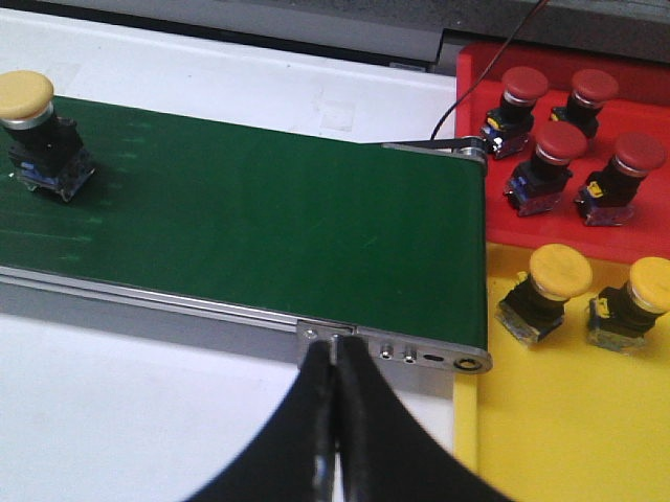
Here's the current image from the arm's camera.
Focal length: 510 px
### Right or left: which way to slide the gripper toward the green conveyor belt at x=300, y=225? Reply in plain English.
From what I can see, left.

### How far is the yellow tray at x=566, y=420 in front of your fingers, counting only the direction they point? Reply in plain English.
171 mm forward.

### Is 200 mm more than the distance from the fingertips to the yellow button at x=26, y=91? Reply YES or NO.
NO

